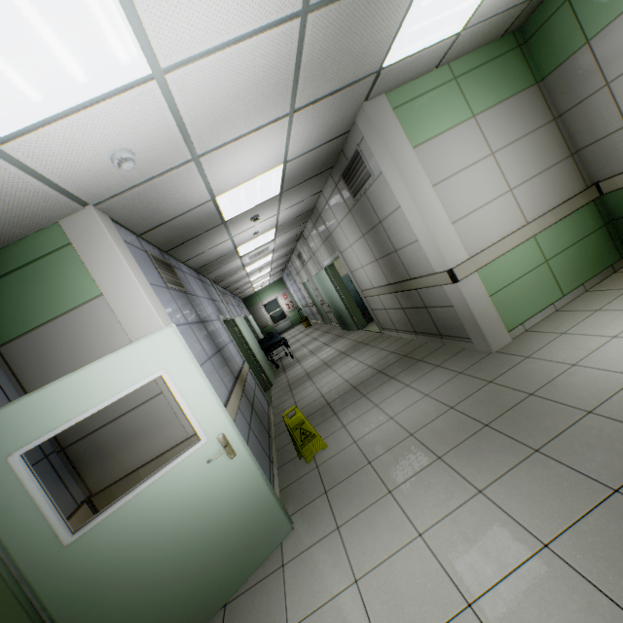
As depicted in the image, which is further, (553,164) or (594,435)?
(553,164)

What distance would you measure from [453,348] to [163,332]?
3821 millimetres

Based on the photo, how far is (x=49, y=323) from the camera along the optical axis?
2635 mm

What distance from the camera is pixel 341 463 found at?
3.27 meters

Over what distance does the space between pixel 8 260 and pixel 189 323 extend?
5.50ft

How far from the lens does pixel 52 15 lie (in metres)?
1.31

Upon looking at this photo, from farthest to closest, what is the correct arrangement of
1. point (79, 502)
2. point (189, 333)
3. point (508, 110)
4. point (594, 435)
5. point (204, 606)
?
point (508, 110) → point (189, 333) → point (79, 502) → point (204, 606) → point (594, 435)

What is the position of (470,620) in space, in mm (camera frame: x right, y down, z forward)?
(764, 1483, 1495)

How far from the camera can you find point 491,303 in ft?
12.4

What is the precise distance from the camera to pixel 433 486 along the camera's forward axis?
2.36m

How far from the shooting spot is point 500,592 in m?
1.54

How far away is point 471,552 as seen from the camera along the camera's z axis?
1.78m

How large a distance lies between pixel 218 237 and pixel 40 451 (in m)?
3.75

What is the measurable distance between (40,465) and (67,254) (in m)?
1.71

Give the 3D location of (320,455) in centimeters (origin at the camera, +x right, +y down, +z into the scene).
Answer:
(11, 169, 366)

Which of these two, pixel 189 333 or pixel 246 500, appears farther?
pixel 189 333

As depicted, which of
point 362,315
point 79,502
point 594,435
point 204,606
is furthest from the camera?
point 362,315

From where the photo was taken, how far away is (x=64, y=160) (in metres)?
2.05

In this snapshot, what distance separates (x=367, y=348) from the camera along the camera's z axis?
6.79m

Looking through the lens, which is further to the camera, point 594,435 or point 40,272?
point 40,272

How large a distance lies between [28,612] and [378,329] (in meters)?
6.96

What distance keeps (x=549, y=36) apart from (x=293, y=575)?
19.9ft

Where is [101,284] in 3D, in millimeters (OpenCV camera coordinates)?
(-1798, -229, 2670)
